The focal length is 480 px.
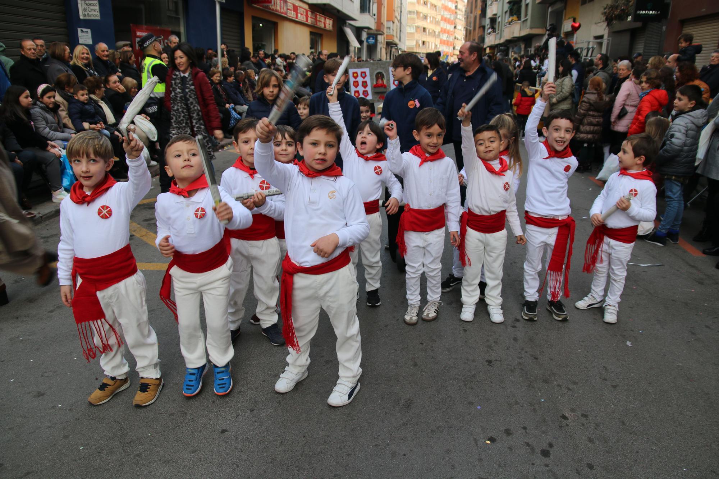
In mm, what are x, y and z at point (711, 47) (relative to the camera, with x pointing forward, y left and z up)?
(12648, -9284, 5052)

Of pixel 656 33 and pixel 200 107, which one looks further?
pixel 656 33

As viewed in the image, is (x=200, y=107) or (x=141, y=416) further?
(x=200, y=107)

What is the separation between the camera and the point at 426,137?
12.0ft

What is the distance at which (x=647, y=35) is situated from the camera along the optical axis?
1675 centimetres

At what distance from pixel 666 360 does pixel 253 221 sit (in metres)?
3.11

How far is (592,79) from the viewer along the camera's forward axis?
29.1 ft

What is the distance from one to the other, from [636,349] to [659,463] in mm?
1258

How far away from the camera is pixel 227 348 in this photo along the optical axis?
307 cm

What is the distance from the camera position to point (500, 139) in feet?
12.4

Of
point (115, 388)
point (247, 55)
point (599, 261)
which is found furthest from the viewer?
point (247, 55)

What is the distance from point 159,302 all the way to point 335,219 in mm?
2303

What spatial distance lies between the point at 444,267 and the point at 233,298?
8.00 ft

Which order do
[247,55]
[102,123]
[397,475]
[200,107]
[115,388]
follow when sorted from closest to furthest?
[397,475] < [115,388] < [200,107] < [102,123] < [247,55]

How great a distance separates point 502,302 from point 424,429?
1740 millimetres

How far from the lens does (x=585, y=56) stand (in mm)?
20766

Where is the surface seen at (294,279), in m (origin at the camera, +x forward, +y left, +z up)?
(2.81, 0.38, -0.23)

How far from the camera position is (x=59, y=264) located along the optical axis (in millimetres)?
2826

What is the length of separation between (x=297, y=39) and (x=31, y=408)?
24.9m

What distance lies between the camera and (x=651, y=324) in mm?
3973

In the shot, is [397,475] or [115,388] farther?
[115,388]

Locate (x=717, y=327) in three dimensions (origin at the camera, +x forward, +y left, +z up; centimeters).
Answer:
(391, -291, -72)

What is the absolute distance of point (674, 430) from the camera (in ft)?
8.91
